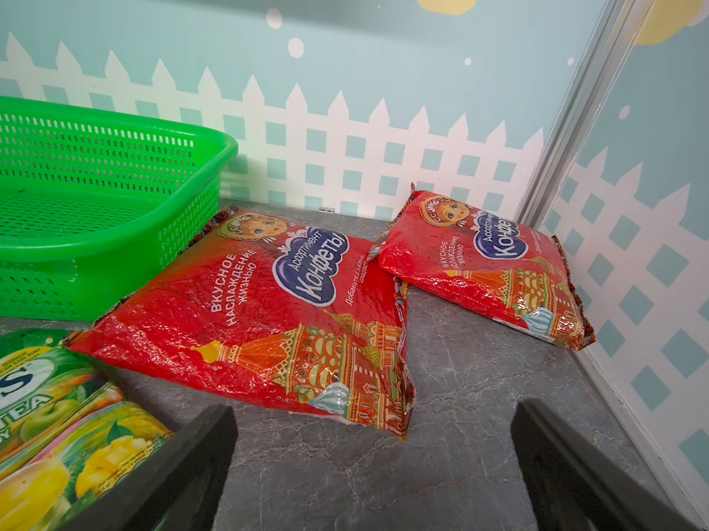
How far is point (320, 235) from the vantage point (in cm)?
33.8

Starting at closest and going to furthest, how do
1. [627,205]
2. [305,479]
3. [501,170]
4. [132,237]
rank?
[305,479] → [132,237] → [627,205] → [501,170]

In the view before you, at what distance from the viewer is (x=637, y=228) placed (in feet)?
1.020

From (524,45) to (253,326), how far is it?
1.533 feet

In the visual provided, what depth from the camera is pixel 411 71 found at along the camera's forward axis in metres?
0.405

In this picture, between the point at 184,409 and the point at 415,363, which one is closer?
the point at 184,409

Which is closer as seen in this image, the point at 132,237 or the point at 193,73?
the point at 132,237

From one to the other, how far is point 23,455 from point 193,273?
0.418 ft

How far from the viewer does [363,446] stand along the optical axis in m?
0.211

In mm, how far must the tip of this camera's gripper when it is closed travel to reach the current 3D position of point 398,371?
146

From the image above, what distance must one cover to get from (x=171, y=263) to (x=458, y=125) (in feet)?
1.346

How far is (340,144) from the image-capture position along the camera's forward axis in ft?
1.513

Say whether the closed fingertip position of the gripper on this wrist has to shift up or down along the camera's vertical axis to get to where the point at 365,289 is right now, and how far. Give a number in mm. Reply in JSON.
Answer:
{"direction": "up", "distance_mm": 26}

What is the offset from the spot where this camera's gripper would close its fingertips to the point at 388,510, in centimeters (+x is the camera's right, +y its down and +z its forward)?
(1.4, 9.0, 8.6)

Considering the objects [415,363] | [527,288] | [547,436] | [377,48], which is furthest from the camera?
[377,48]

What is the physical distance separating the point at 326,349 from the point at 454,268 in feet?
0.587

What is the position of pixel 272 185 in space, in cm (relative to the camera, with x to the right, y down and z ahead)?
(-13.4, -12.5, 50.2)

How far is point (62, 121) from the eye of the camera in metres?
0.388

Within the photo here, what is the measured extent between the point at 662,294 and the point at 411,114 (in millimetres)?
362

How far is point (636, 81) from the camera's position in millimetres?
325

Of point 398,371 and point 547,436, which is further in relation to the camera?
point 398,371

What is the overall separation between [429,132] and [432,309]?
10.48 inches

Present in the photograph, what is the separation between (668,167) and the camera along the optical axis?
0.282m

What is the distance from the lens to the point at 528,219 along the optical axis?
49.0cm

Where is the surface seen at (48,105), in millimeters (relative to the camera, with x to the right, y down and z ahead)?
(-371, -183, 384)

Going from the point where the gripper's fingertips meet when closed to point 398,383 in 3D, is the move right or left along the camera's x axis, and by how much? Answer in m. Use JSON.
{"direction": "right", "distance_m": 0.027}

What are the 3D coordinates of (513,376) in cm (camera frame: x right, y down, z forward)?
(14.8, 9.5, 26.8)
